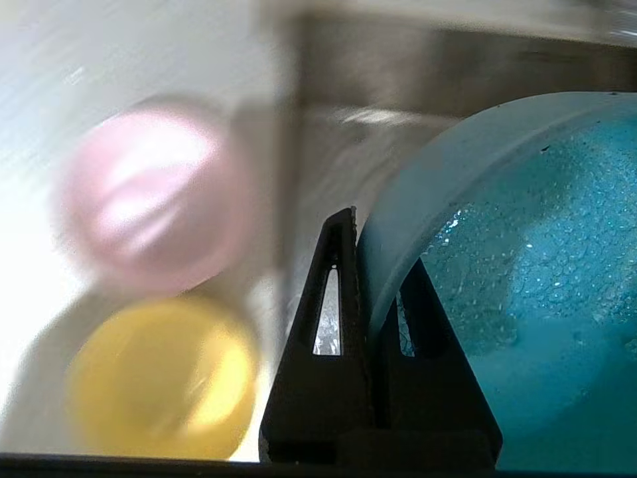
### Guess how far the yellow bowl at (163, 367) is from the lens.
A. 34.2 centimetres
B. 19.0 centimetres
A.

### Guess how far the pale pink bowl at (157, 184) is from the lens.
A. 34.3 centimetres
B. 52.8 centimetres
A.

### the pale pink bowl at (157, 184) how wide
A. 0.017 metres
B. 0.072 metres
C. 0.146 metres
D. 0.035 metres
C.

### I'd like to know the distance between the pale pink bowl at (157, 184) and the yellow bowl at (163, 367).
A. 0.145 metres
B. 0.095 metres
A.

